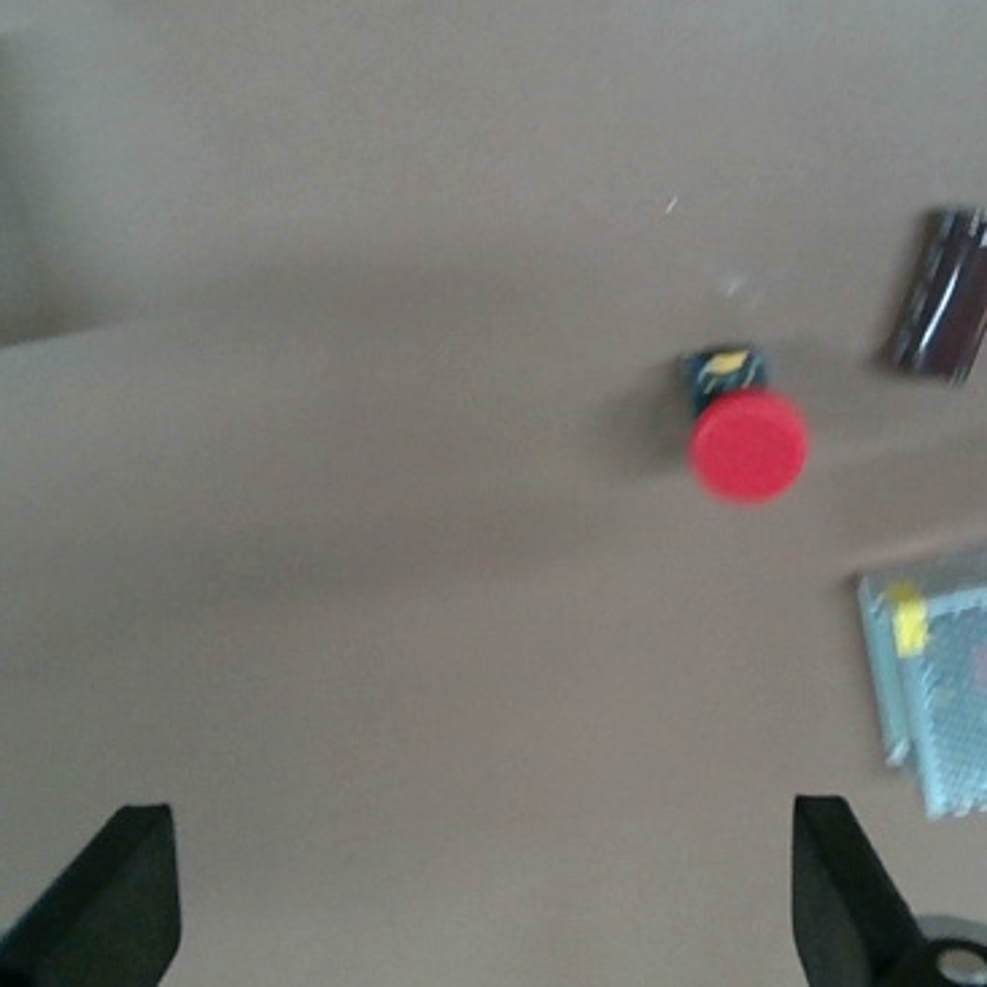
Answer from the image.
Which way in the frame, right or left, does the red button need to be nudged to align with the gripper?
Left
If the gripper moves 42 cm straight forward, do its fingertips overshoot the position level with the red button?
Yes
